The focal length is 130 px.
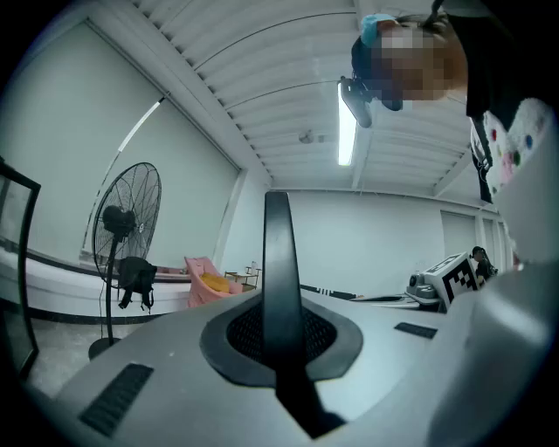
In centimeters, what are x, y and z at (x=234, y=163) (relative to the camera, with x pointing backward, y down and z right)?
(-236.4, -117.0, -84.0)

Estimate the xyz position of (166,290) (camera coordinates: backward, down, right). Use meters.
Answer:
(-1.212, 0.806, -1.347)

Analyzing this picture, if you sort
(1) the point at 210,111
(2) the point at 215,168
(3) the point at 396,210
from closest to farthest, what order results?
(1) the point at 210,111
(2) the point at 215,168
(3) the point at 396,210

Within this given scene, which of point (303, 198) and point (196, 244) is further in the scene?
point (303, 198)

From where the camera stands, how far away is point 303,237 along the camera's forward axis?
109.74 inches

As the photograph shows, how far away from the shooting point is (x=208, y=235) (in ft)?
6.50

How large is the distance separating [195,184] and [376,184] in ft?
11.31

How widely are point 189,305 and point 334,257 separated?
2.48 m

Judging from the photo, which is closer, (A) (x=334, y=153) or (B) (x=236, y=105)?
(B) (x=236, y=105)

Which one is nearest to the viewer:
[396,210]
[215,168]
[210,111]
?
[210,111]

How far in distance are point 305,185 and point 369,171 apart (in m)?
1.44

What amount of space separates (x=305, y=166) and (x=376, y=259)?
2.37 metres

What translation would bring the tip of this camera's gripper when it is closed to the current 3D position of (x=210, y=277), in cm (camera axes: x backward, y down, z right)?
(-141.6, 63.7, -88.1)

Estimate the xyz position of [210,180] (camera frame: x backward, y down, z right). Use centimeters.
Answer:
(-193.2, -70.2, -107.4)

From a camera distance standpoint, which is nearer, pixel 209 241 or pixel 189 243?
pixel 189 243

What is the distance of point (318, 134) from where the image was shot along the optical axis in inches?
70.33

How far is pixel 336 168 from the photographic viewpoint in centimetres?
242.6

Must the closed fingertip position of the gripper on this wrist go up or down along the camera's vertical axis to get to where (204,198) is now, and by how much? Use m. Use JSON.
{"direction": "up", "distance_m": 0.443}

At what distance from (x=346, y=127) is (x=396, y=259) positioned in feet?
8.33

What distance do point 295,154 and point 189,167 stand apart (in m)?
1.84

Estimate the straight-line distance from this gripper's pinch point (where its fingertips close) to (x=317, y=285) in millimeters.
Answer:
2672

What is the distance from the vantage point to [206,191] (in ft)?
6.17

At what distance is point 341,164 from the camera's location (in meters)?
1.81

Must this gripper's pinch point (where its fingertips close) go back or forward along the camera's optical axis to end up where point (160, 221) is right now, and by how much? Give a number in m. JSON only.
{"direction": "forward", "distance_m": 1.159}

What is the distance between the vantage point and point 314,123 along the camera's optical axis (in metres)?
1.62

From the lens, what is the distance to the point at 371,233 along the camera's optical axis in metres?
2.37

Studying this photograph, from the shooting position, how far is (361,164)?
1894 mm
